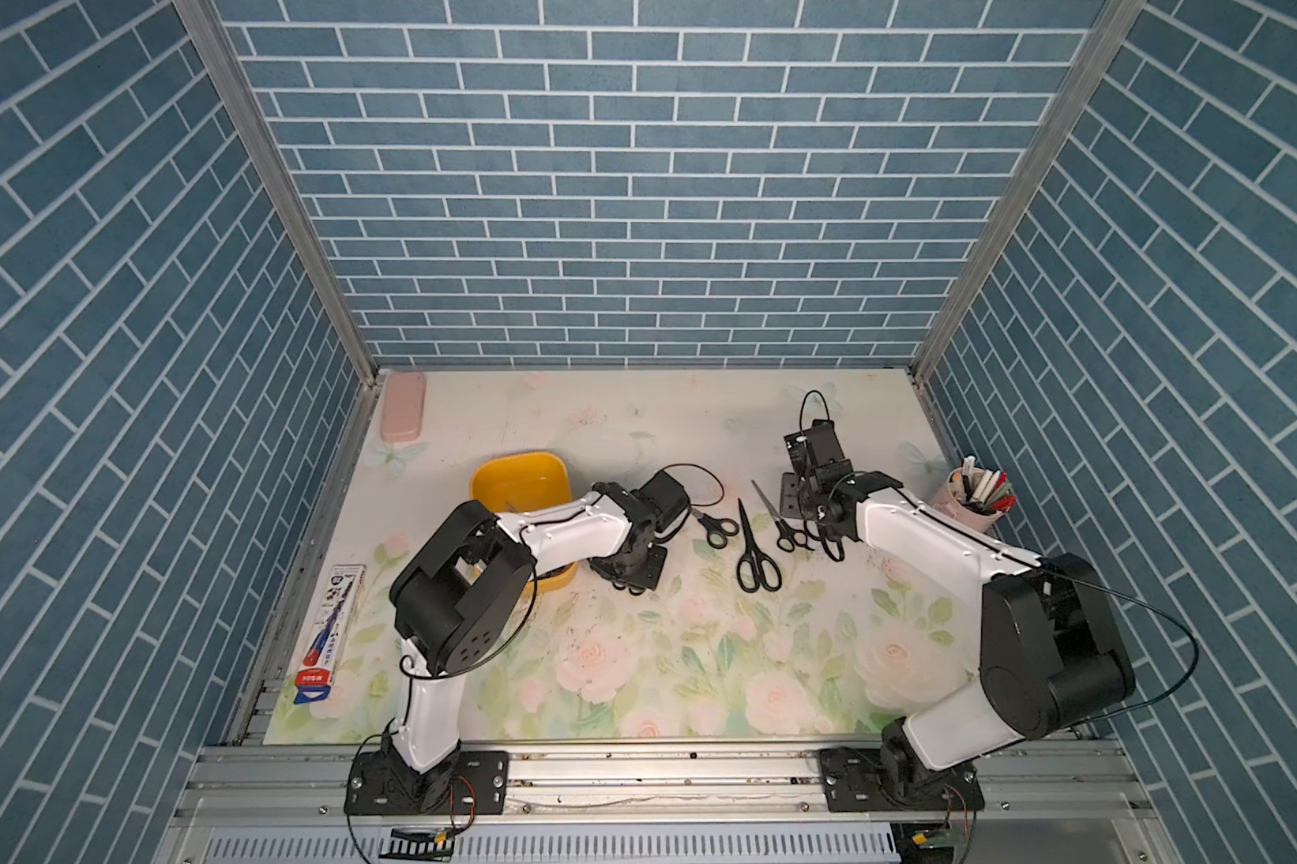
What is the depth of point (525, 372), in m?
1.25
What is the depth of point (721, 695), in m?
0.83
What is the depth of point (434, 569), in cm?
52.2
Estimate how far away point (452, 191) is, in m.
0.96
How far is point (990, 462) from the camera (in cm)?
105.0
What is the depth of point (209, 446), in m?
0.79
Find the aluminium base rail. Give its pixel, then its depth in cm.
(594, 817), 73.5 cm
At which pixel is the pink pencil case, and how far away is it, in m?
(402, 408), 1.136 m
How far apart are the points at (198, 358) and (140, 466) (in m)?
0.17
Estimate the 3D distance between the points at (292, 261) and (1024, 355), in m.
1.25
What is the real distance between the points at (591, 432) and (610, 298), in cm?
26.4
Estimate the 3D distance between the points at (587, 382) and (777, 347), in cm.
41.2
